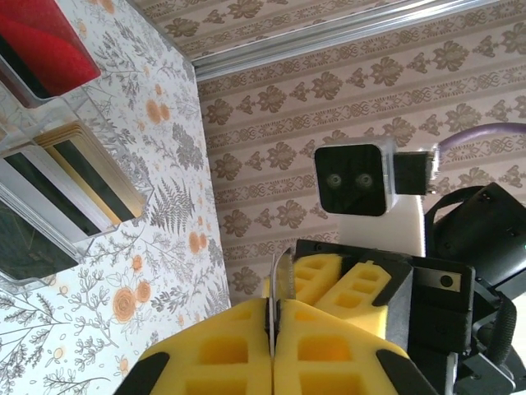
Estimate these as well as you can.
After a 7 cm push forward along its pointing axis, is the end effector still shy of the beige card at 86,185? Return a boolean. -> True
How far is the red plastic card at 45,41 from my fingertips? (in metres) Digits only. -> 0.225
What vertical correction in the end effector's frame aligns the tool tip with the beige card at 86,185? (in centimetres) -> 2.5 down
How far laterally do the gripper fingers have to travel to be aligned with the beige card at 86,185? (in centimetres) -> 13.8 to the left
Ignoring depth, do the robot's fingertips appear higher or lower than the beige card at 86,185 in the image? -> Lower
